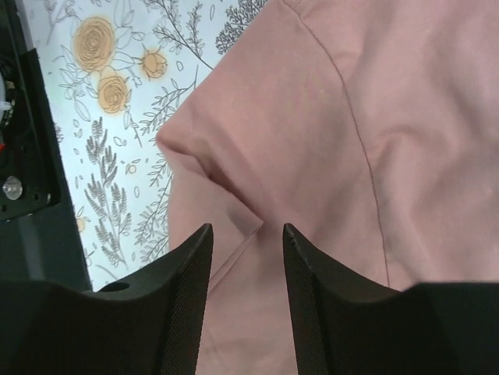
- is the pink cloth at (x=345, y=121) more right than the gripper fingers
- Yes.
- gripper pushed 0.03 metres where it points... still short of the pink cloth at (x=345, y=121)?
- Yes.
